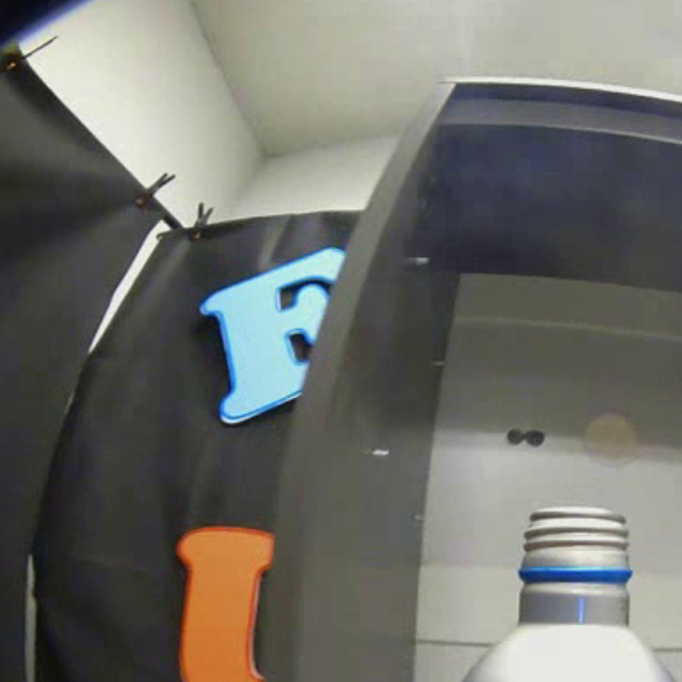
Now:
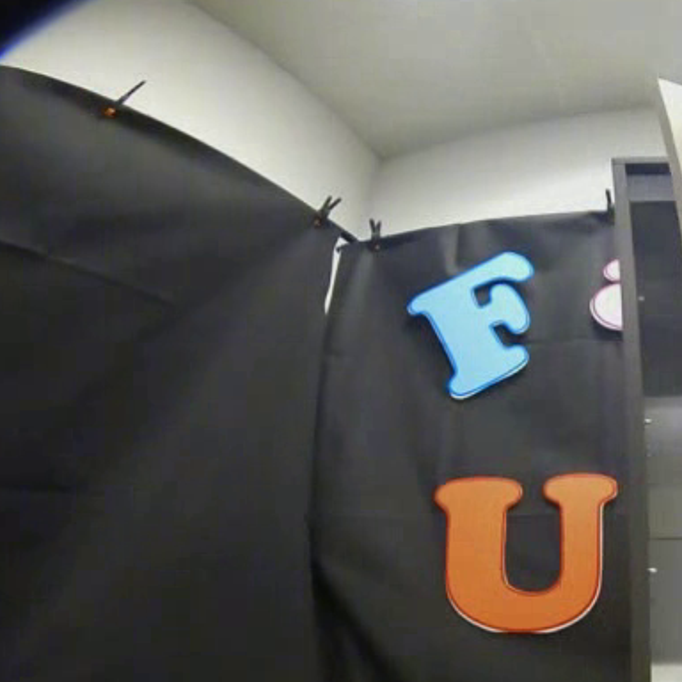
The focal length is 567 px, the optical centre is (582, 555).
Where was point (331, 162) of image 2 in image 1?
[200, 146]
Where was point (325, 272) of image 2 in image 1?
[129, 258]
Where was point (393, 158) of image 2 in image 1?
[280, 156]
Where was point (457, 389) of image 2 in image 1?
[230, 411]
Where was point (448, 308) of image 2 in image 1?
[245, 309]
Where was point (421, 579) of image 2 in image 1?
[150, 648]
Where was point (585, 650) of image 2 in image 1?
out of view
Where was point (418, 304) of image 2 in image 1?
[213, 302]
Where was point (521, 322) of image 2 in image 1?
[316, 331]
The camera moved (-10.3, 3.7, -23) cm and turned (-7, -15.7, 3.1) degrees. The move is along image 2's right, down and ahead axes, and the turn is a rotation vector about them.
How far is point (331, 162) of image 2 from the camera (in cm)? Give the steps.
In image 1: (200, 146)
Lens distortion: too large to triangulate
Estimated depth ≈ 120.0 cm
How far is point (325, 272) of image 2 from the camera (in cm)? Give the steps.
In image 1: (129, 258)
Lens distortion: too large to triangulate
Estimated depth ≈ 102.3 cm
